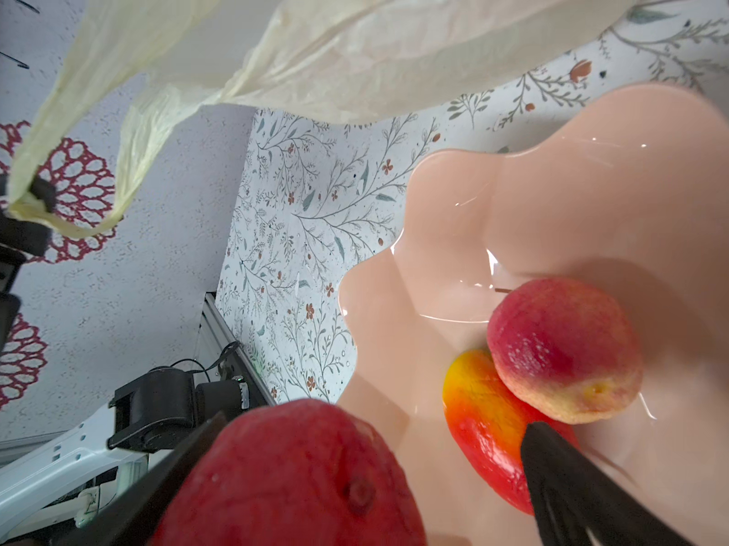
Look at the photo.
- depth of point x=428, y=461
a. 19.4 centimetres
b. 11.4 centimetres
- a. 19.4 centimetres
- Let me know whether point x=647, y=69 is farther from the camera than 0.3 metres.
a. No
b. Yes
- a. No
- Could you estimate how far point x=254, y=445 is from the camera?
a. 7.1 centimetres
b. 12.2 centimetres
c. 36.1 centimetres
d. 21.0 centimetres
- a. 7.1 centimetres
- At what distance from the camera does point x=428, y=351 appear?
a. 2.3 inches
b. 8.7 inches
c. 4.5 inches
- b. 8.7 inches
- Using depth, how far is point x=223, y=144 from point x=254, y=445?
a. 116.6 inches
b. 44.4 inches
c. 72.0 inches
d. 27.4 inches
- d. 27.4 inches
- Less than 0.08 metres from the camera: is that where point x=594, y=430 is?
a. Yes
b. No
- b. No
